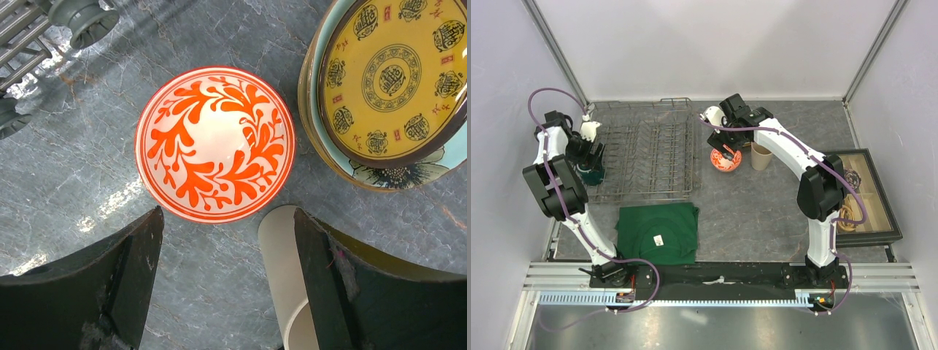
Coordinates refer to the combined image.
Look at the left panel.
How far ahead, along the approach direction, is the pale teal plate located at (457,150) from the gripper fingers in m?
0.109 metres

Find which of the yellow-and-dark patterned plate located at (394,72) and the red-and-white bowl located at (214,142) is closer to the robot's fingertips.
The red-and-white bowl

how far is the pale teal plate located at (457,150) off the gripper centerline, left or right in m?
0.215 metres right

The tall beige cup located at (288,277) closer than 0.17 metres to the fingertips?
Yes

